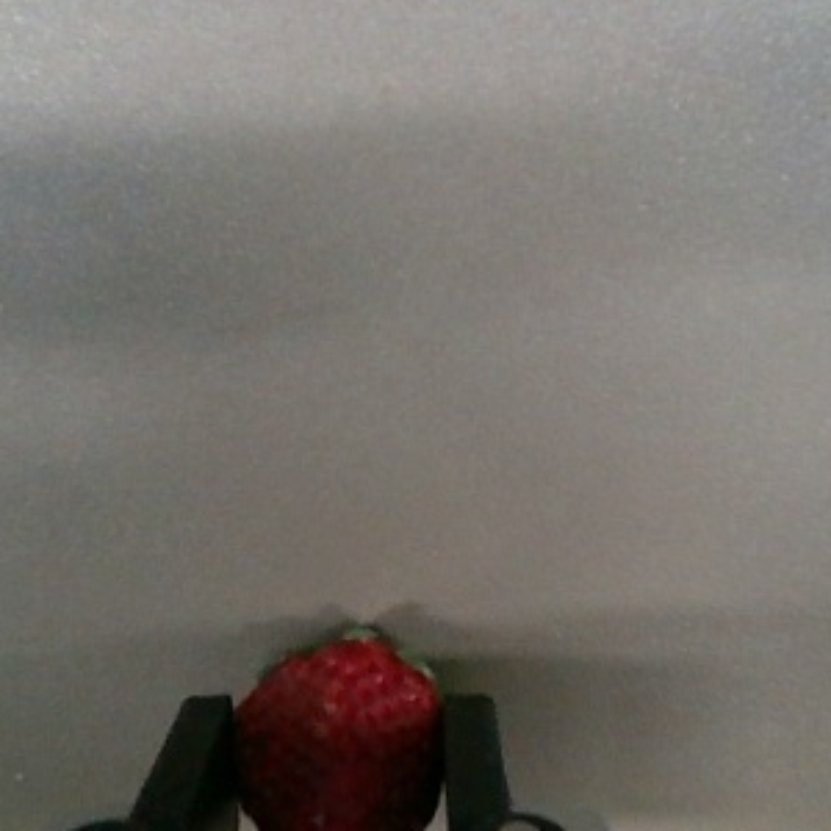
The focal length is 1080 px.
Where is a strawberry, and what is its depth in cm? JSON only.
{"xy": [336, 732], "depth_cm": 14.1}
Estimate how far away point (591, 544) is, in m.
0.155
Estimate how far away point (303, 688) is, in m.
0.145
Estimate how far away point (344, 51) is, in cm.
14.2
